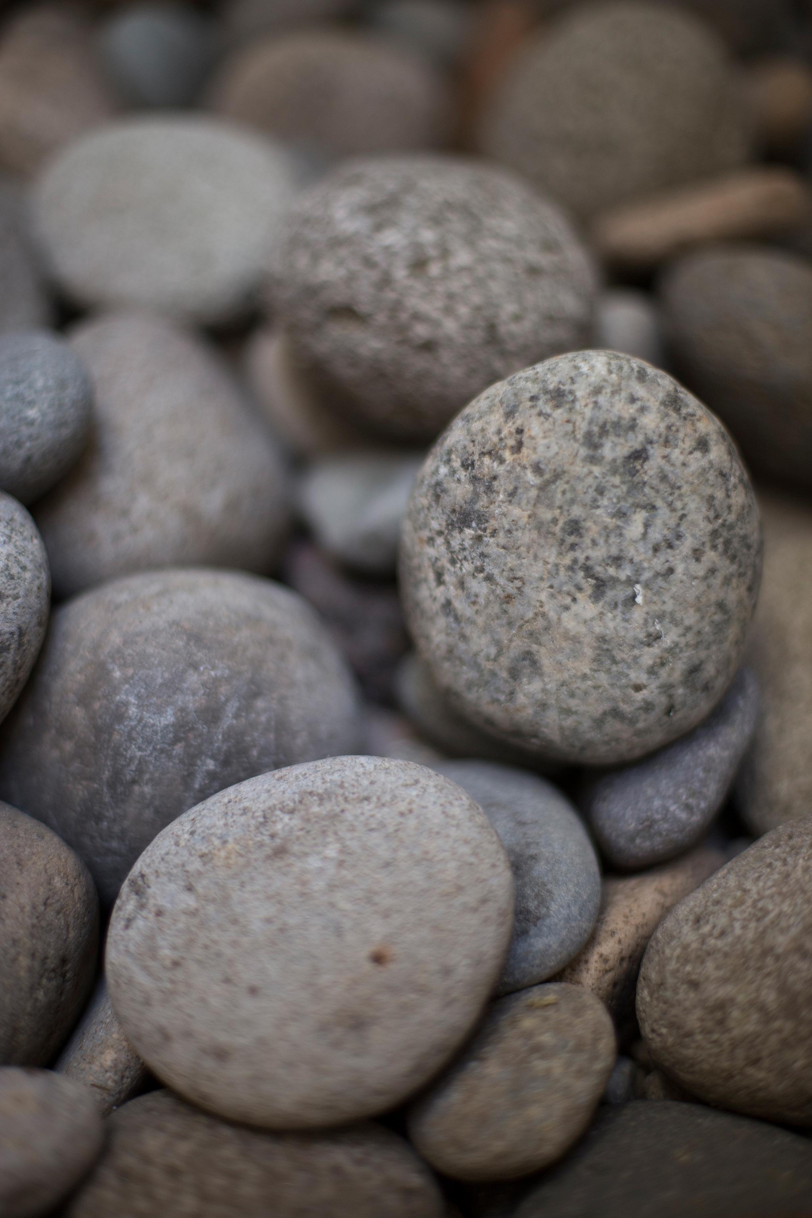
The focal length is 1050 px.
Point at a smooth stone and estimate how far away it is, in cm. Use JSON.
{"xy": [583, 559], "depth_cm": 18.4}
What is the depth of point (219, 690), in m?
0.201
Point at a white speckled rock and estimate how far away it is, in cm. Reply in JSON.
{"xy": [311, 939], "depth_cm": 16.1}
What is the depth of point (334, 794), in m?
0.175
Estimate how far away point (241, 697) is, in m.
0.202
